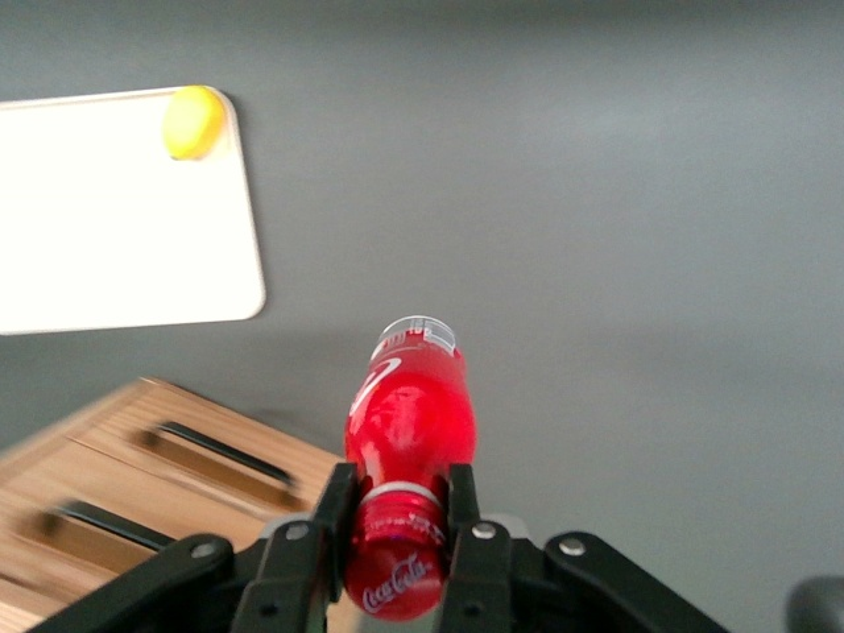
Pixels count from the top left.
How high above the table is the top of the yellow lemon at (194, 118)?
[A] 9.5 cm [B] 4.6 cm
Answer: [B] 4.6 cm
